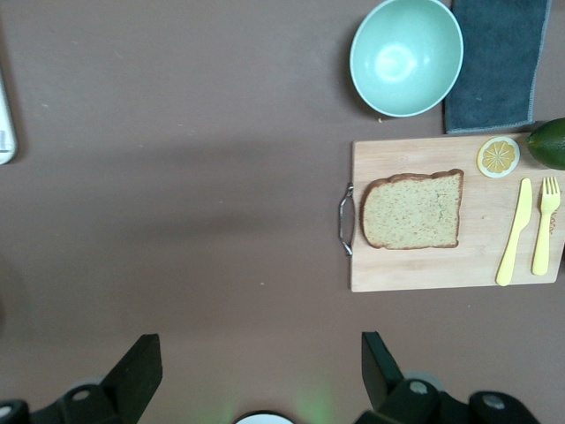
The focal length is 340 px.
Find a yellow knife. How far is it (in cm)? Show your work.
Pixel: (523, 215)
Edge pixels: (503, 286), (530, 181)
Size in the image = √((530 − 503)² + (286 − 181)²) = 108 px
True size ≈ 16.9 cm
Distance = focal length × true size / size in the image = 340 × 16.9 / 108 = 53.2 cm
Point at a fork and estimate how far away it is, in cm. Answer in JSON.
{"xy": [550, 189], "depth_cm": 49.3}
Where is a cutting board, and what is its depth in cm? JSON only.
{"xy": [489, 200], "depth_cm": 50.3}
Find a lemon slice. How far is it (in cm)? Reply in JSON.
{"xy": [499, 154], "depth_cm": 47.8}
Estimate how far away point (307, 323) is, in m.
0.572
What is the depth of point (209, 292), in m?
0.552
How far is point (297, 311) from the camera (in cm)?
56.5
